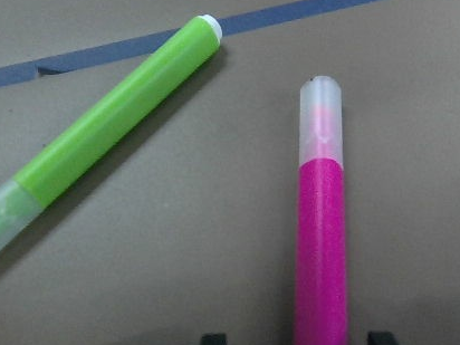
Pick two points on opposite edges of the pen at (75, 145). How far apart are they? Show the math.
Actual size ≈ 1.5 cm
Edge pixels: (63, 131), (92, 164)
Size in pixels = √((92 - 63)² + (164 - 131)²) = 44 px
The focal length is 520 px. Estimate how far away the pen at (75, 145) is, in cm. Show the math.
Distance = focal length · actual size / size in pixels = 520 · 1.5 / 44 = 17.7 cm
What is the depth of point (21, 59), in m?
0.215
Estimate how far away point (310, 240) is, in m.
0.165
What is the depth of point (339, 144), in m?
0.185
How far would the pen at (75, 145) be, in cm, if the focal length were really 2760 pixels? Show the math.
Distance = focal length · actual size / size in pixels = 2760 · 1.5 / 44 = 94.1 cm
